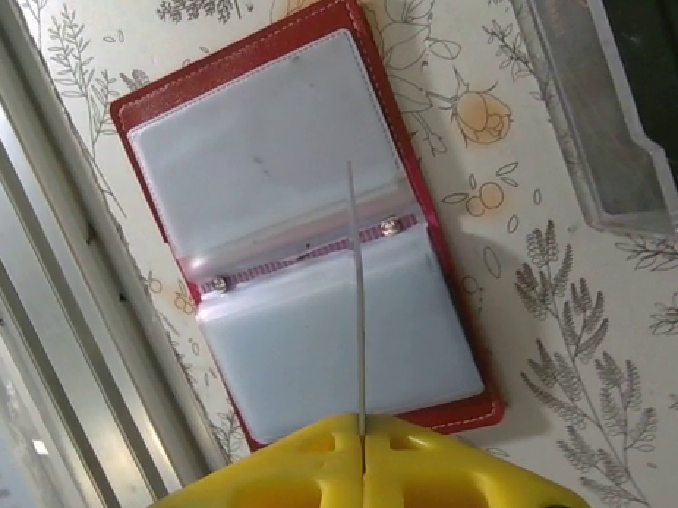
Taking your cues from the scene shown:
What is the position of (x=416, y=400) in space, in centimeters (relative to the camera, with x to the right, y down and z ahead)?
(2.8, 5.2, 20.7)

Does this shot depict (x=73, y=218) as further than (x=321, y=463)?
Yes

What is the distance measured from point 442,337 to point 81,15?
184mm

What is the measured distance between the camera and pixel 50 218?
0.248 metres

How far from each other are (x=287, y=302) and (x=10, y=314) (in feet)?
0.476

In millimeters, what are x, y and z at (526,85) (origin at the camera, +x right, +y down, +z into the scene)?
(60, -54, 178)

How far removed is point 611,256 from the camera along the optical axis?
0.601 ft

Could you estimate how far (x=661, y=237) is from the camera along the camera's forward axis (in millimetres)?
177

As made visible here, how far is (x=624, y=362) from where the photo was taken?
19.0 cm

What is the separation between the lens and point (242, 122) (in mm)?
201

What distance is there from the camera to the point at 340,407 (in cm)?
21.7

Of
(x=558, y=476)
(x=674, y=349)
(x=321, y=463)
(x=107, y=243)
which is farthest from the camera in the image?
(x=107, y=243)

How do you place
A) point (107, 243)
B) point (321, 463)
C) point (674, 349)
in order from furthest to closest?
point (107, 243), point (674, 349), point (321, 463)

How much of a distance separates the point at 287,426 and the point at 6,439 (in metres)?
0.158

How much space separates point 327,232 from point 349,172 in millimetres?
24

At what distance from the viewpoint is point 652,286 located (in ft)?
0.597

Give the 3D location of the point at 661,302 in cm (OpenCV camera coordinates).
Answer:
(10.4, 1.6, 18.2)

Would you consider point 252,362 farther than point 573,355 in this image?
Yes

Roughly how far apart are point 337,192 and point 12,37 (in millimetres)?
156

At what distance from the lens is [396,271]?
0.196 metres

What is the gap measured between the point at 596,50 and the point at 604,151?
31 mm

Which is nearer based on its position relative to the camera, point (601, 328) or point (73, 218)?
point (601, 328)

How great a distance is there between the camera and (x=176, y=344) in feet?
0.806
